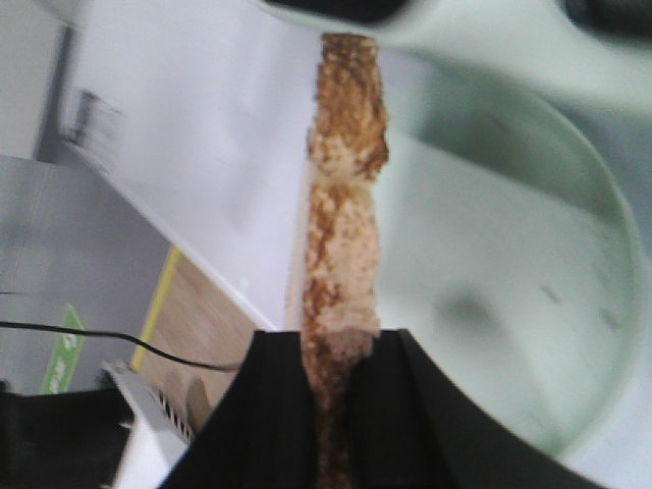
- the point at (403, 225) camera range: 286 millimeters
- the point at (83, 438) compared to the point at (487, 371), nearer: the point at (487, 371)
- nearest pick (the point at (560, 354), the point at (235, 108)): the point at (560, 354)
- the point at (572, 121) z-depth: 224 millimeters
- the point at (176, 33) to the point at (572, 121) dist: 407 millimeters
